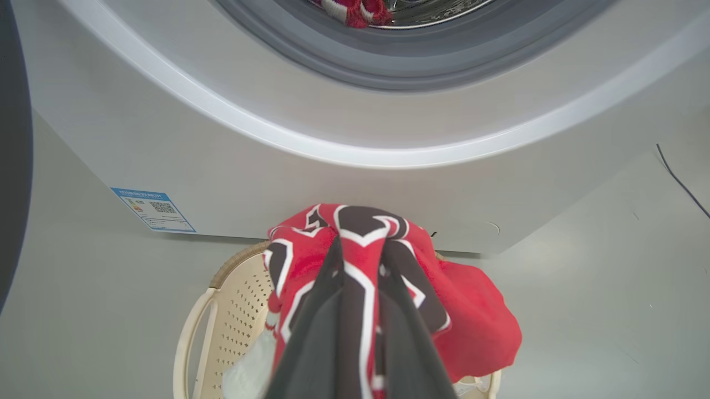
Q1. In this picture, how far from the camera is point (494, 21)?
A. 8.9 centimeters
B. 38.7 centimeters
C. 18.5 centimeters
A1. C

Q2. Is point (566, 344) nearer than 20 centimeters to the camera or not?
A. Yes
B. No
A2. B

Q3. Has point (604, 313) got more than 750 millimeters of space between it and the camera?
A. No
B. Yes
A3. A

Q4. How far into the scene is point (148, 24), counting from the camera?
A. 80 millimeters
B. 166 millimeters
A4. B

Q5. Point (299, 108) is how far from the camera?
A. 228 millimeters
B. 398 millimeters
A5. A

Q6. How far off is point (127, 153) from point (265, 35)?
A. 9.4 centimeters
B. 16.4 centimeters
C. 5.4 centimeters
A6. B

